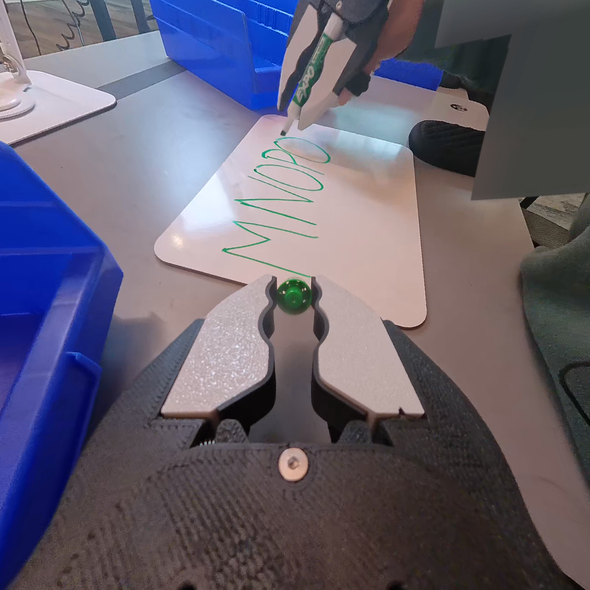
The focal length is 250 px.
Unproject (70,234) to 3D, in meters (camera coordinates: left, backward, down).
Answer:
(0.114, -0.126, -0.031)

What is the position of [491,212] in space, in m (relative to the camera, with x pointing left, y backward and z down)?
(-0.241, -0.303, -0.101)

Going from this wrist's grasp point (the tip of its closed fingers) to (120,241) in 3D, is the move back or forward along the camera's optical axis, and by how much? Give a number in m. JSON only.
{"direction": "forward", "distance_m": 0.060}

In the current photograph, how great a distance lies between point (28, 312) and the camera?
0.519 ft

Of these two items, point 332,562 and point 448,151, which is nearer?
point 332,562

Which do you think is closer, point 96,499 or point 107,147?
point 96,499

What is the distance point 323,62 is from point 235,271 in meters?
0.252

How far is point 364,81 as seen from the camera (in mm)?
273

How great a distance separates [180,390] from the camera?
0.068 metres

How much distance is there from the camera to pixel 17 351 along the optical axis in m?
0.146

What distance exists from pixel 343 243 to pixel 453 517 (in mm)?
212

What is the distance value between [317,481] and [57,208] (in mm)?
154

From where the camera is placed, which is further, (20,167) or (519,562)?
(20,167)

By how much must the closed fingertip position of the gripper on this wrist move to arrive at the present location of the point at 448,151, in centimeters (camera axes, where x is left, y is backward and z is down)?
(-21.2, -19.7, -18.9)

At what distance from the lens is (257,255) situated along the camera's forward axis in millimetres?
214

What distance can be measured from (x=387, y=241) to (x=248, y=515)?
9.64 inches

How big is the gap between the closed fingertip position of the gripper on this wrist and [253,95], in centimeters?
36.4

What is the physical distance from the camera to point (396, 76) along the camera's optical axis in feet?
1.877

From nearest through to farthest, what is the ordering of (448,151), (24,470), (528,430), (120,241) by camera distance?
(24,470), (528,430), (120,241), (448,151)

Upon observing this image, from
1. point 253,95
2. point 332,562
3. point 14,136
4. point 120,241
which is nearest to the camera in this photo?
point 332,562

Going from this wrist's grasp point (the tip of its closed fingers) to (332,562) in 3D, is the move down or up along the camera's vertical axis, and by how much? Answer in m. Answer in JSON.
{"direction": "down", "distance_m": 0.050}

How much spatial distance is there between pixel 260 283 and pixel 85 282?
3.46 inches

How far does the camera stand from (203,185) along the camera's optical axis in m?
0.262

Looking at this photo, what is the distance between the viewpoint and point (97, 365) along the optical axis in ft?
0.385

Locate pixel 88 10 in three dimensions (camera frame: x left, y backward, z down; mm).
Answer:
(2257, -2707, -3114)

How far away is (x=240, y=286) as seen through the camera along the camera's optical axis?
19.6cm

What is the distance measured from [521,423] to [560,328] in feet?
0.309
